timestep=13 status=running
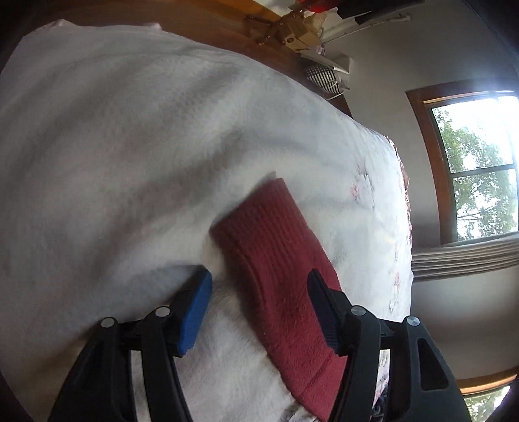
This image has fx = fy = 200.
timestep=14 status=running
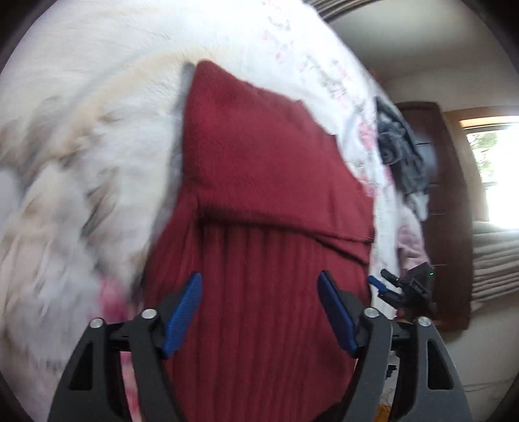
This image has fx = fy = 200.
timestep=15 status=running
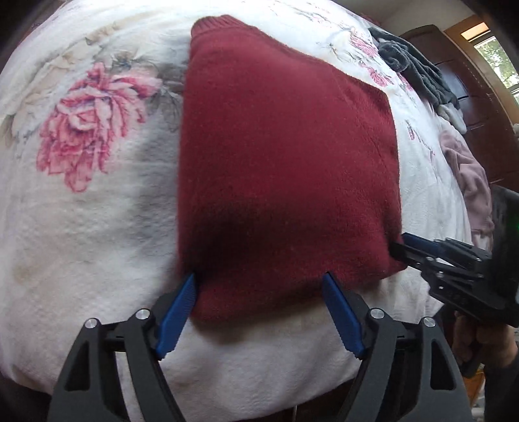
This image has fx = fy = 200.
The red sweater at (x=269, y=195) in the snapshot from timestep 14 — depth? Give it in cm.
20.4 centimetres
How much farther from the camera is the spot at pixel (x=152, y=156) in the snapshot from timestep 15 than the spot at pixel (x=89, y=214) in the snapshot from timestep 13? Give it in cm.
4.2 centimetres
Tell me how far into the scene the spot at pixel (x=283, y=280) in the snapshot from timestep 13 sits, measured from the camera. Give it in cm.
14.1 centimetres
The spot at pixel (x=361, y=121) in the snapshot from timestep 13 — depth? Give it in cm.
153.1 centimetres
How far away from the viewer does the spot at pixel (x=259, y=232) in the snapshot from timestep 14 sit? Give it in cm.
19.0 centimetres
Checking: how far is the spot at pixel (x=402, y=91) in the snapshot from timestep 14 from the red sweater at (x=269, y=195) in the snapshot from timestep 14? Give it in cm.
206.1 centimetres
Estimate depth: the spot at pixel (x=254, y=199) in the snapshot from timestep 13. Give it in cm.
13.5 centimetres
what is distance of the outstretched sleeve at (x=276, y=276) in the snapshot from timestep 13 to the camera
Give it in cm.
13.7 centimetres
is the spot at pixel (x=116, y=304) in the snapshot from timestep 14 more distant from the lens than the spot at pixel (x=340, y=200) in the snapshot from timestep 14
no
